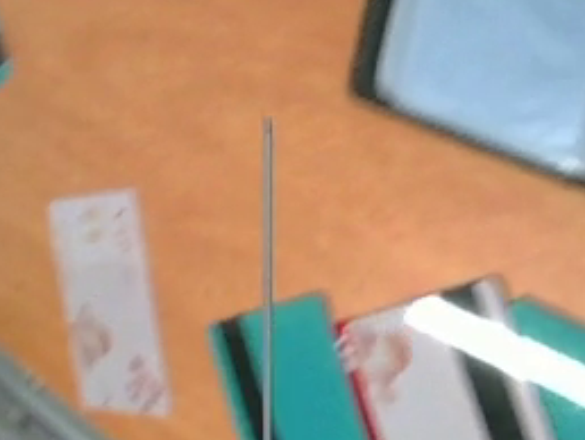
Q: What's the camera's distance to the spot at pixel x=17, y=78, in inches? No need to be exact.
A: 14 in
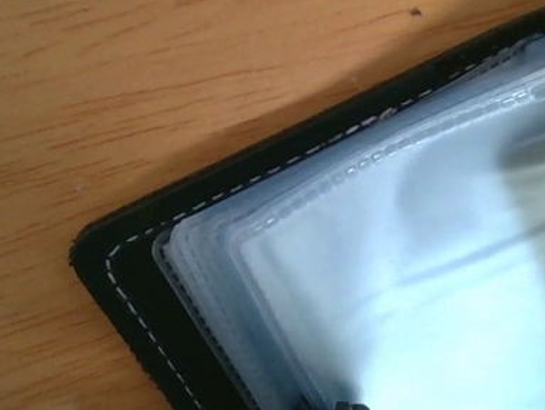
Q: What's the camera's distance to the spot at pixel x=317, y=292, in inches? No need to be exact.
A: 3 in
